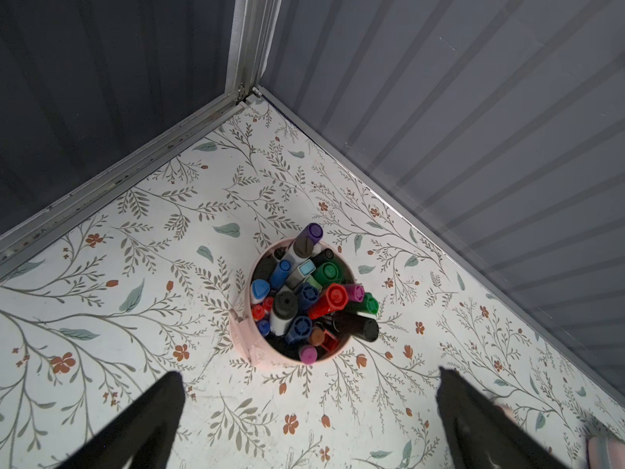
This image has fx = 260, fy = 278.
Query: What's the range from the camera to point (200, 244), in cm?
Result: 30.4 centimeters
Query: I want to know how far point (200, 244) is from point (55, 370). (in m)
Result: 0.155 meters
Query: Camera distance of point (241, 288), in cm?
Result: 30.2 centimeters
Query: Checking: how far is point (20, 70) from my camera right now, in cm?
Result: 20.3 centimeters
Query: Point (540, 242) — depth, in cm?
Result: 41.5 centimeters
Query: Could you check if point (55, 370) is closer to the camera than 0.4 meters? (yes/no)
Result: Yes
